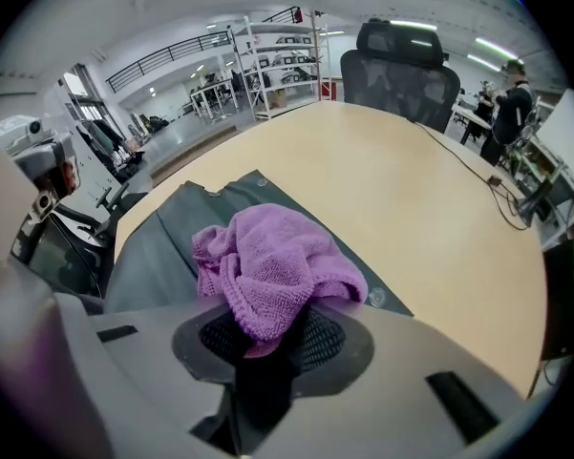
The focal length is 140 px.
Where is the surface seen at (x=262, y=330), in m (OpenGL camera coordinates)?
(-0.012, -0.052, -0.065)

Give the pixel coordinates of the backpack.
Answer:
(156, 258)

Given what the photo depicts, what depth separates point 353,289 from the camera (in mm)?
91

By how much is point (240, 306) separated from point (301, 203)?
0.172 m

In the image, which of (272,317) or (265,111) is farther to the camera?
(265,111)

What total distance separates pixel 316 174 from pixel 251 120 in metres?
3.227

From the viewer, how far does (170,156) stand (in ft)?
6.633

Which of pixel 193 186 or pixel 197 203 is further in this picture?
pixel 193 186

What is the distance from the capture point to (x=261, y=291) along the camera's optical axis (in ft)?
0.244

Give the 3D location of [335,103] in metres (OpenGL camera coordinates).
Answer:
(0.236, 0.577, -0.516)

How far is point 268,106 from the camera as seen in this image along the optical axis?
2165 millimetres

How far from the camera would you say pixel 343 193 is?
0.218m

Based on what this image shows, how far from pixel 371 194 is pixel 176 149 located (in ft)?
11.228

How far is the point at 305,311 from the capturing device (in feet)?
0.261

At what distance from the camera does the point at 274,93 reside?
2181mm

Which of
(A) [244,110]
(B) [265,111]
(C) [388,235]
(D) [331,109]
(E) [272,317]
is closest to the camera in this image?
(E) [272,317]

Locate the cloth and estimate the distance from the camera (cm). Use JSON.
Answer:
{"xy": [265, 258], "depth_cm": 8.7}

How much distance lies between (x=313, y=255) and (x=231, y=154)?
37.0cm

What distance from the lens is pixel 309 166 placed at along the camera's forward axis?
0.265 metres
